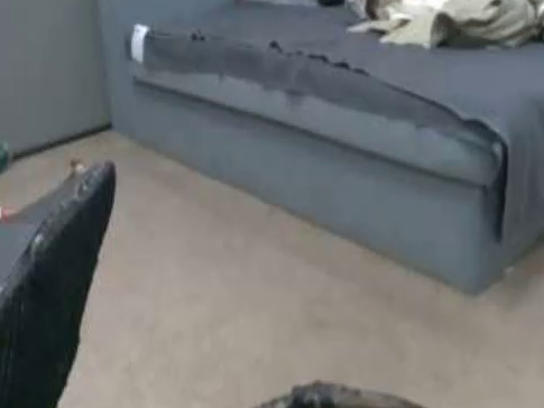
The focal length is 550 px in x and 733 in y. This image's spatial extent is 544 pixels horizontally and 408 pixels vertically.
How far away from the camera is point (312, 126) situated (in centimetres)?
119.6

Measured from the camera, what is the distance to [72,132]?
1.960 meters

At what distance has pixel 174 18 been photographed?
186.4cm

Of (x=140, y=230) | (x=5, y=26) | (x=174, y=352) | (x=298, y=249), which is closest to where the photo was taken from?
(x=174, y=352)

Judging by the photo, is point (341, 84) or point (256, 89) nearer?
point (341, 84)

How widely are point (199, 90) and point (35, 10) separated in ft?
2.286

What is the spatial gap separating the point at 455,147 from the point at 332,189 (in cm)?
34.3

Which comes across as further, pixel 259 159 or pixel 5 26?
pixel 5 26

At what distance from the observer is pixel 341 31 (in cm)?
139.0

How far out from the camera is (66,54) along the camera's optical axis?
74.20 inches

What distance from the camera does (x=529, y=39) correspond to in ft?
3.898

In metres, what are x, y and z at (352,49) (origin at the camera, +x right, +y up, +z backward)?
(0.181, 0.257, -1.221)

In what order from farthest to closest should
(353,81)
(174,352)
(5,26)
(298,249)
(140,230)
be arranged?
(5,26) > (140,230) > (298,249) > (353,81) > (174,352)

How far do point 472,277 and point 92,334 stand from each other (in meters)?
0.706

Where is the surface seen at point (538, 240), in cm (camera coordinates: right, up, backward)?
(56.8, -5.9, -116.0)

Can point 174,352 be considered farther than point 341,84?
No

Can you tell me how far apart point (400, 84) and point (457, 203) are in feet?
0.632

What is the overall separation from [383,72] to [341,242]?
30.8 centimetres

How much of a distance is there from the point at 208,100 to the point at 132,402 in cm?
75.8

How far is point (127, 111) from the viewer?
1.889 m

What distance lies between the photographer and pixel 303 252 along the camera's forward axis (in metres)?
1.212

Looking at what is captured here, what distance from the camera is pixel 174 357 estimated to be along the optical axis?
3.157 ft

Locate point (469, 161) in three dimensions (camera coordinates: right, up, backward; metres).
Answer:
(0.334, 0.052, -0.922)
